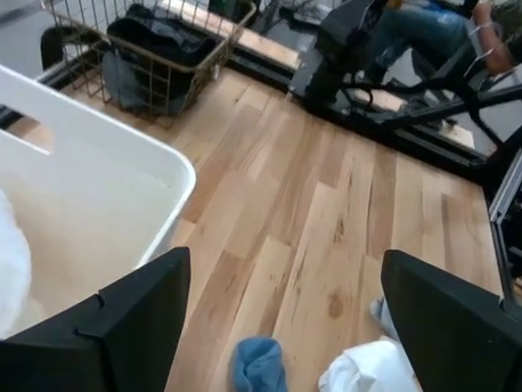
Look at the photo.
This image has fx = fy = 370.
Input: How far am I from the blue cloth near <258, 372>, measured at the fingertips? Roughly is fine. Say it as you would aloud.
Output: Twenty-nine centimetres.
Input: Work out how much the end effector should move sideways and vertically to point at the white cloth near <367, 382>. Roughly is fine. Say it as you would aloud.
Output: Right by nine centimetres, then down by twenty-one centimetres.
Input: Forward gap along the gripper's pointing direction between gripper tips and the white cloth near <367, 382>? Roughly is fine. Say it as you would aloud.
Output: Seventeen centimetres.
